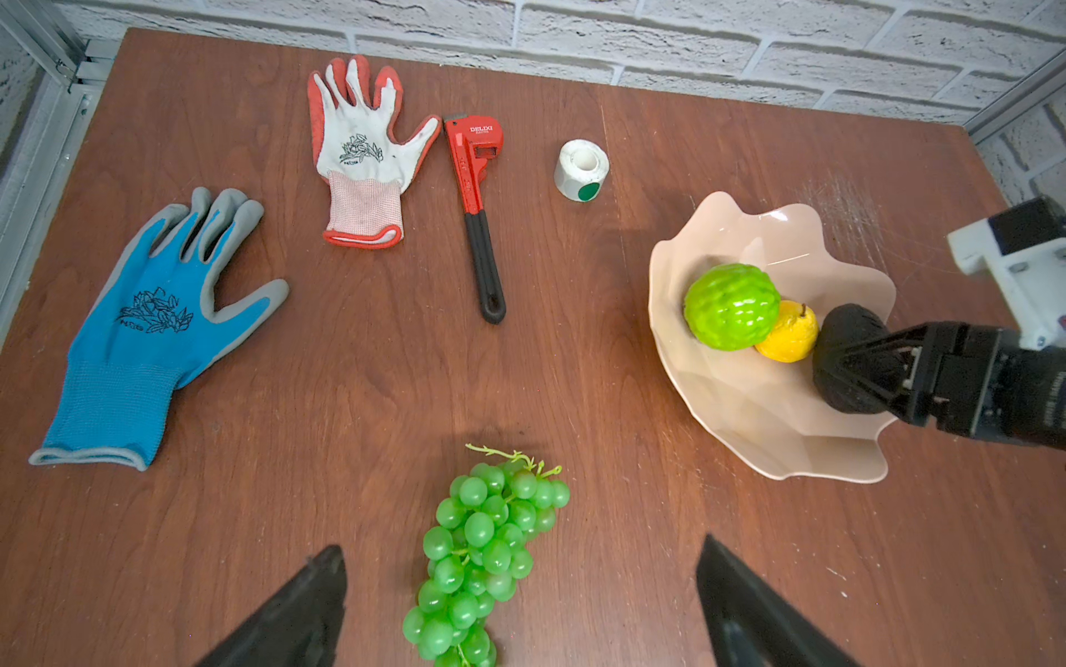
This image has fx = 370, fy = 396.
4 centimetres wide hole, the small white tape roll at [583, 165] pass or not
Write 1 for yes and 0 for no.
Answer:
0
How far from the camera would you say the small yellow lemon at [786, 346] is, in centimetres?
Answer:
34.3 centimetres
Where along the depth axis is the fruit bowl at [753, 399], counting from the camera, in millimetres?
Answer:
356 millimetres
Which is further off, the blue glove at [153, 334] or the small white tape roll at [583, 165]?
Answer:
The small white tape roll
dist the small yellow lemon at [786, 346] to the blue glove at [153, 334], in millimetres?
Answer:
528 millimetres
